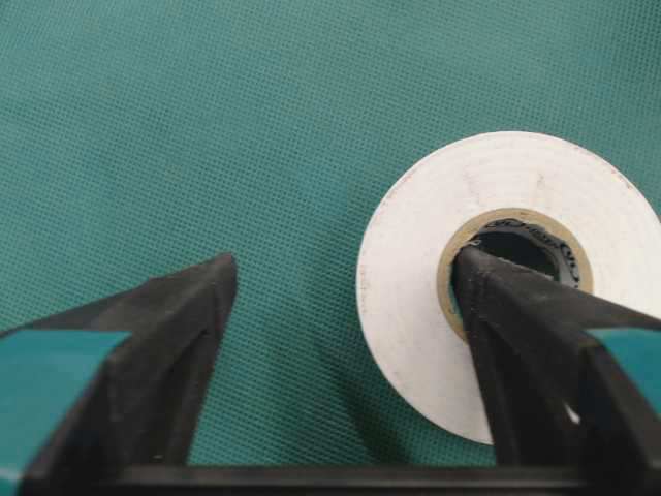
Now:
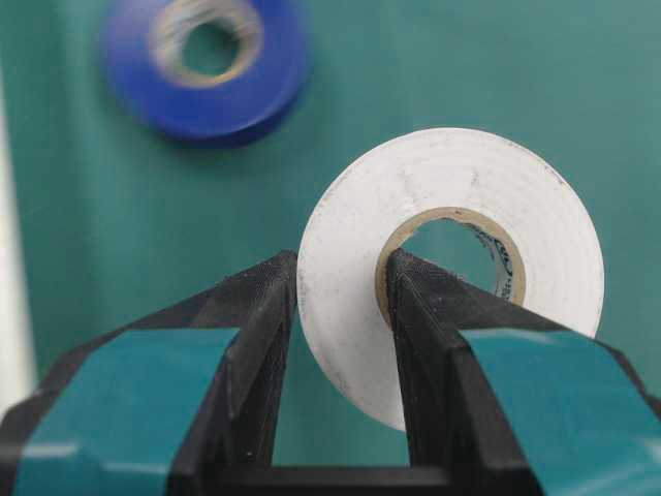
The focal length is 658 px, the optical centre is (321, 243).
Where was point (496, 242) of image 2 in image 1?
moved
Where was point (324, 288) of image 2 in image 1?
moved
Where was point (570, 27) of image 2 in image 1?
[181, 57]
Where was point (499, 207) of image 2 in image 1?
moved
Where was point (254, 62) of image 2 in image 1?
out of view
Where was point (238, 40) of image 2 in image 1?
out of view
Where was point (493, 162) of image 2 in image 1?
moved
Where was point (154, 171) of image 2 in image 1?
out of view
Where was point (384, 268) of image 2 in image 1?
moved
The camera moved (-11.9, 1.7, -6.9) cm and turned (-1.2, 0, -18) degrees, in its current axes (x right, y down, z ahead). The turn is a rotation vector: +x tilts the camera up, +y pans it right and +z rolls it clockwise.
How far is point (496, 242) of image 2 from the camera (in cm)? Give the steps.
Match in image 1: it moved, so can't triangulate
Depth by eye ≈ 16.0 cm
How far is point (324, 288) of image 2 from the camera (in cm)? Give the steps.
Match in image 1: it moved, so can't triangulate
Depth by eye ≈ 15.8 cm
